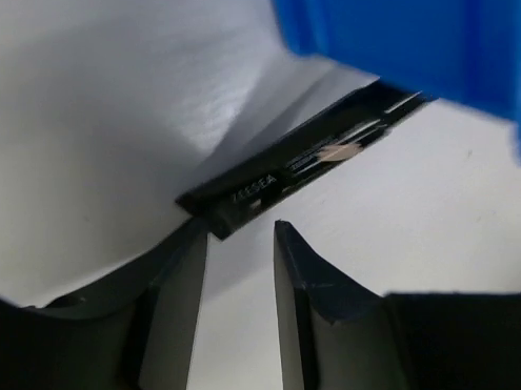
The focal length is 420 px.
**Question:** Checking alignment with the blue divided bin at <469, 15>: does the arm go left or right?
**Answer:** right

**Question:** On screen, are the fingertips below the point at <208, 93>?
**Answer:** yes

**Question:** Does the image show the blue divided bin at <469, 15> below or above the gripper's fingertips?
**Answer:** above

